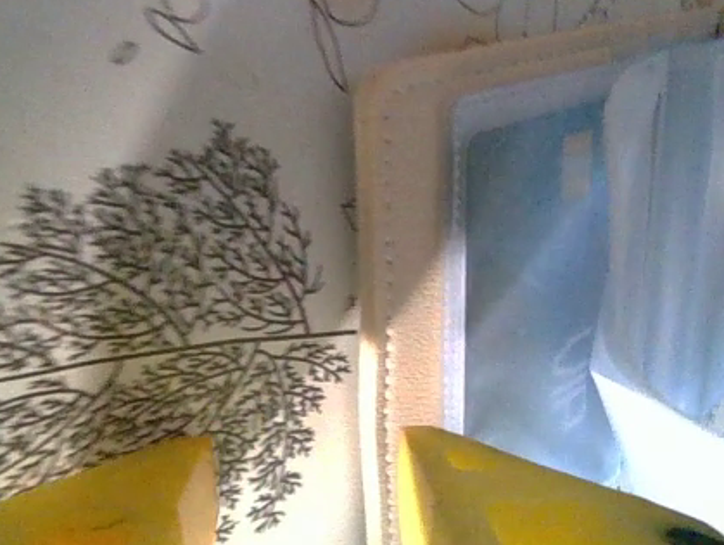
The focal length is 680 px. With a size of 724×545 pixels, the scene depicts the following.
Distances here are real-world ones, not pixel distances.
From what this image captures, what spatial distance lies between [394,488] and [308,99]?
0.219 ft

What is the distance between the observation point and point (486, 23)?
106 mm

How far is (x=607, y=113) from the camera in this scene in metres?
0.120

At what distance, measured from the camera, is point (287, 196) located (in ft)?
0.300

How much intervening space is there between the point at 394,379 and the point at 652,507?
4.1cm

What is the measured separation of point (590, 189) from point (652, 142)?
0.021 meters

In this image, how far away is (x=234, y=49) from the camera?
8.0cm

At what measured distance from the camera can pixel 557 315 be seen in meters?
0.125

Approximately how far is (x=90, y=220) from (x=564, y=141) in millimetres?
77

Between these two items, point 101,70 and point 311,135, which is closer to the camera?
point 101,70

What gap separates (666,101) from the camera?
0.435 feet

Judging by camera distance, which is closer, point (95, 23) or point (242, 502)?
point (95, 23)

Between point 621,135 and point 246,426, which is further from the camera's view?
point 621,135

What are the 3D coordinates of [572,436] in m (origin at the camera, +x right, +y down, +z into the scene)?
(0.041, 0.032, 0.139)

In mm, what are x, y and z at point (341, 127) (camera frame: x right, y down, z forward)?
(-3, -20, 94)

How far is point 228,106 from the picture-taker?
0.082 metres

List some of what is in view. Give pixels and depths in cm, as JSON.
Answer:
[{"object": "card holder", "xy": [406, 236], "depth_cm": 9.7}, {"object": "blue credit card", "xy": [522, 251], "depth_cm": 11.4}]

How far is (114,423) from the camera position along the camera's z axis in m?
0.084
